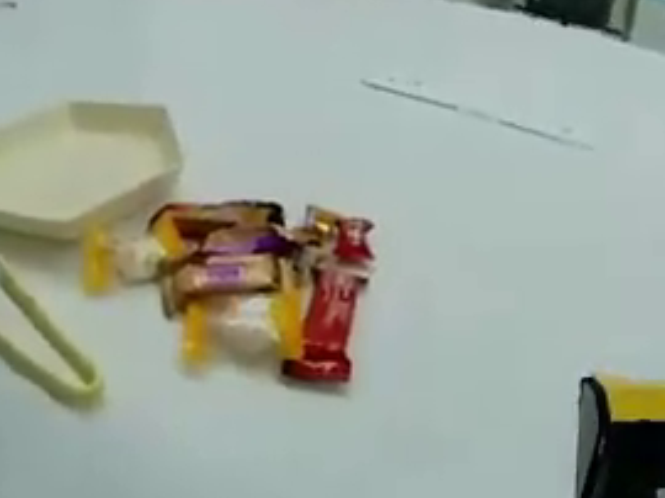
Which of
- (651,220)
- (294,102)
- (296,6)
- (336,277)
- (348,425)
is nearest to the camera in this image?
(348,425)

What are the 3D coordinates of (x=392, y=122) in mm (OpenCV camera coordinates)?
(67, -136, 551)

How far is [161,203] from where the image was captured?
0.407 meters

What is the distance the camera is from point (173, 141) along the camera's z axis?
0.431 meters

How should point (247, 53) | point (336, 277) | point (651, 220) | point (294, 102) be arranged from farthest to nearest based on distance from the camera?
point (247, 53) > point (294, 102) > point (651, 220) > point (336, 277)

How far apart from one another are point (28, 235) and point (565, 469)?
0.398 metres

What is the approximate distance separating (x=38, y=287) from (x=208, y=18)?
717 mm

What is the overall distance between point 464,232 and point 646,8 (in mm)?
2179

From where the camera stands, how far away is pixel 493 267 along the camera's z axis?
14.52 inches

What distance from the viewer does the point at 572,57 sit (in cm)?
79.9

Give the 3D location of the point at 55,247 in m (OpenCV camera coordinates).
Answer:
(-0.206, 0.005, 0.352)

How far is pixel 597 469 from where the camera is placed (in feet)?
0.277

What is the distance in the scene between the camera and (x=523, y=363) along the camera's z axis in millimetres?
299

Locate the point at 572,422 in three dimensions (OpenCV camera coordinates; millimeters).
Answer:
(137, 103, 264)

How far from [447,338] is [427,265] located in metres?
0.070

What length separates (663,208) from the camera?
43.8 centimetres

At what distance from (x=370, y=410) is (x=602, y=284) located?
20.5cm

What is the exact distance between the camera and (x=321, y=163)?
473 mm

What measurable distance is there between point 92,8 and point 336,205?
2.911ft

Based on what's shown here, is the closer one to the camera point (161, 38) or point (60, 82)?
point (60, 82)

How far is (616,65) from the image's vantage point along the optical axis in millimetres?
790

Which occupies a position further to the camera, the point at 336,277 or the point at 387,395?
the point at 336,277

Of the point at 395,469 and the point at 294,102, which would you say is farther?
the point at 294,102
